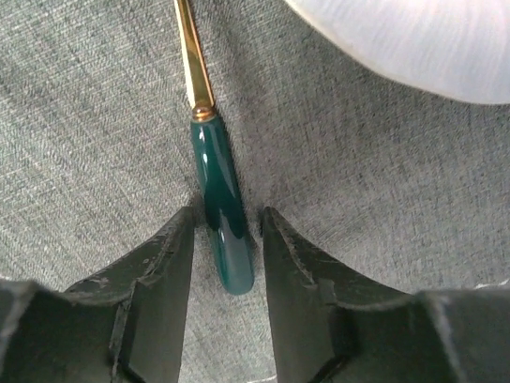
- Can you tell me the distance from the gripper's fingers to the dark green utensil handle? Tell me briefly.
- Straight-line range from the fingertips to the dark green utensil handle: 0.5 cm.
